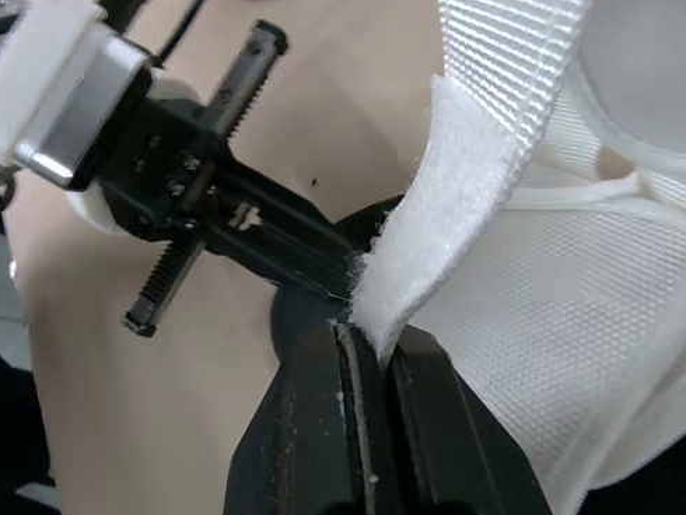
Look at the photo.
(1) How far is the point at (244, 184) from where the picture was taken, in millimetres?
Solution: 187 mm
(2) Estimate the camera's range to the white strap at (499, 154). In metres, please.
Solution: 0.067 m
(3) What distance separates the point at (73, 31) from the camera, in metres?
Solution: 0.131 m
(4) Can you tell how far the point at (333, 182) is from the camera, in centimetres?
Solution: 23.6 cm
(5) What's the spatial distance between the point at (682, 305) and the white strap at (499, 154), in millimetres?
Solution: 97 mm
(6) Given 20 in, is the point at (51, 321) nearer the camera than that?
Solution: yep
